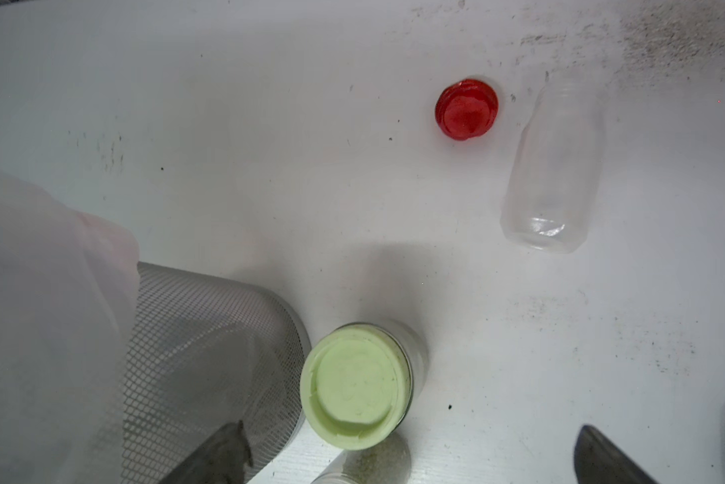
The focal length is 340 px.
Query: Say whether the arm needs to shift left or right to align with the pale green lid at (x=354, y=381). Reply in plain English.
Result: In this image, the pale green lid at (x=354, y=381) sits on the gripper's left.
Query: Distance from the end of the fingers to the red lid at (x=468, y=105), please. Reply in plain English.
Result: The separation between the fingertips and the red lid at (x=468, y=105) measures 14 inches.
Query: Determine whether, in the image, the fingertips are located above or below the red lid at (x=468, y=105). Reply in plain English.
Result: In the image, the fingertips are below the red lid at (x=468, y=105).
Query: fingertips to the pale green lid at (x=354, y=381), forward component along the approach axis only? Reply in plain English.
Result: The forward offset of the pale green lid at (x=354, y=381) from the gripper's fingertips along the gripper's axis is 5 inches.
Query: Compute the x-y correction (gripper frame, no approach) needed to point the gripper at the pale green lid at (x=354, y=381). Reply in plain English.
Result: The alignment correction needed for the pale green lid at (x=354, y=381) in the end effector's frame is 2 inches left and 4 inches down.
